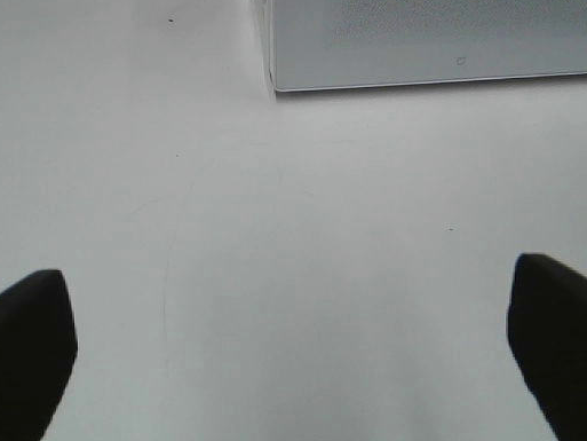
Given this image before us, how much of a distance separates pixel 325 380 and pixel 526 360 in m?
0.260

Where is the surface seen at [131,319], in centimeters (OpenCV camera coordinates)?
(-11.0, 6.6, 39.1)

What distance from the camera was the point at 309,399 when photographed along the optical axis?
0.360 meters

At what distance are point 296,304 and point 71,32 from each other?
39.6 centimetres

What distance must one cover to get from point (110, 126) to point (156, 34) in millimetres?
140

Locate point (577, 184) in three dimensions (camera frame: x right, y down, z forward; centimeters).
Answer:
(23.2, -2.9, 46.5)

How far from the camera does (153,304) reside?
0.398 meters

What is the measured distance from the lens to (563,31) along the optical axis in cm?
49.1

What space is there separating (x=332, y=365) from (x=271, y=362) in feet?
0.128

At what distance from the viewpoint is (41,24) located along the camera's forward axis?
1.954 ft

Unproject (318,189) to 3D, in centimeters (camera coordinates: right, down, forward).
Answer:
(2.1, -2.5, 46.0)

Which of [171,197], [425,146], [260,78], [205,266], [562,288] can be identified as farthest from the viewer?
[260,78]

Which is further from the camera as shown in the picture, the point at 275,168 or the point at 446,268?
the point at 275,168

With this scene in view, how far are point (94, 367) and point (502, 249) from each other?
11.73 inches

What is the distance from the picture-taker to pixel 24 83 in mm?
539

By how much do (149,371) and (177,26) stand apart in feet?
1.245

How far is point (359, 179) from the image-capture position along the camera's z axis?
46.7 cm

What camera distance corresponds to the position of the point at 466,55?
501 mm

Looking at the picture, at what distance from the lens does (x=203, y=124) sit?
19.92 inches

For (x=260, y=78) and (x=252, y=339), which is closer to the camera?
(x=252, y=339)

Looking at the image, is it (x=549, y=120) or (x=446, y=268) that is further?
(x=549, y=120)

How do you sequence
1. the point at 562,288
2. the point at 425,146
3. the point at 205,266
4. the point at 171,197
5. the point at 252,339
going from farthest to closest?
the point at 425,146 → the point at 171,197 → the point at 205,266 → the point at 252,339 → the point at 562,288

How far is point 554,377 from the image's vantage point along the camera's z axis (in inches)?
4.27
